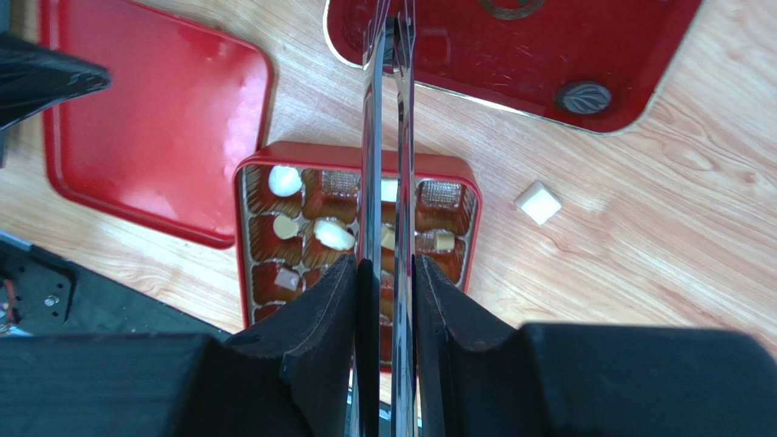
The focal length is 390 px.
Which way is the dark red tray at x=502, y=61, left or right of the gripper jaws?
right
State the lateral offset of the red lid at x=149, y=141 with respect to the gripper tips.
20.6 centimeters left
Still short of the red lid at x=149, y=141 after the jaws advance 9 centimeters straight ahead? True or false?
true
